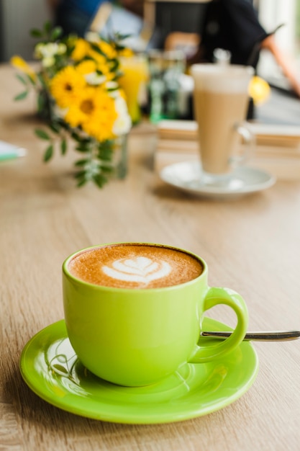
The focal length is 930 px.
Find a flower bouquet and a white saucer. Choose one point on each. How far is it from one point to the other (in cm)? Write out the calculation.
Flower bouquet: at (78, 98), depth ~ 113.5 cm
White saucer: at (223, 190), depth ~ 111.1 cm
Difference in the image plane ~ 20.9 cm
Depth difference = 113.5 - 111.1 = 2.4 cm
Distance = sqrt(difference in the image plane**2 + depth difference**2) = sqrt(20.9**2 + 2.4**2) = 21.0 cm
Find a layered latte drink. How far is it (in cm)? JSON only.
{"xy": [220, 112], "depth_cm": 113.2}
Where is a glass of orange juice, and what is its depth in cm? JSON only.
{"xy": [134, 82], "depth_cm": 149.8}
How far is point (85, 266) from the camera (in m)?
0.741
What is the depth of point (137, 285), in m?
0.722
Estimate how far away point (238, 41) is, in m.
1.650
